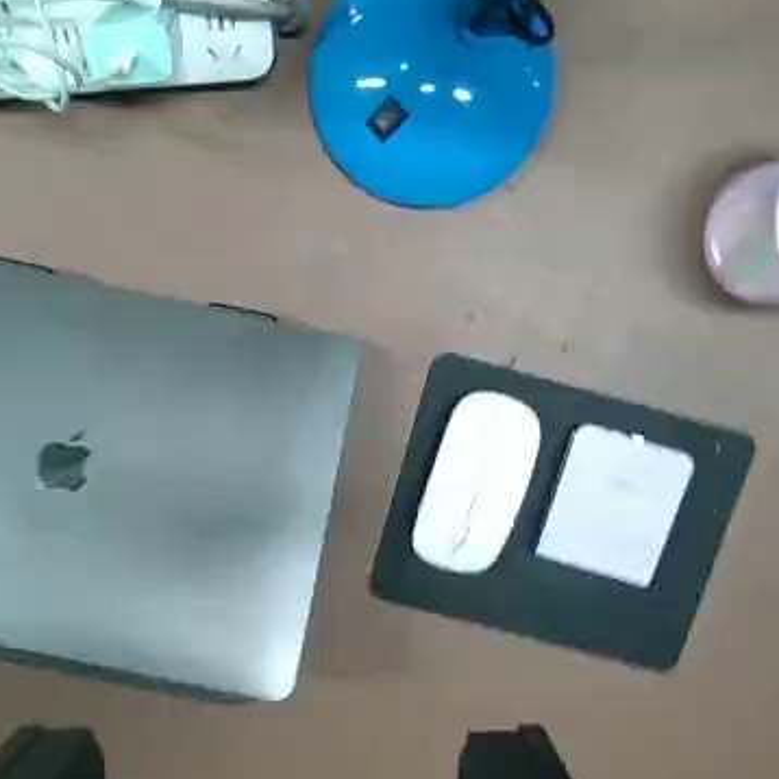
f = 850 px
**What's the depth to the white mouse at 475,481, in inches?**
19.7

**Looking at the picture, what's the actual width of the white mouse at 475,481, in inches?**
2.3

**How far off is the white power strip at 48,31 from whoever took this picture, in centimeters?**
40.9

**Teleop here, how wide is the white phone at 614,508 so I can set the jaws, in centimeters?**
7.7

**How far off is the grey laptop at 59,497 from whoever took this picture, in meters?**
0.468

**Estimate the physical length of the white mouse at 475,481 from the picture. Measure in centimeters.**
11.1

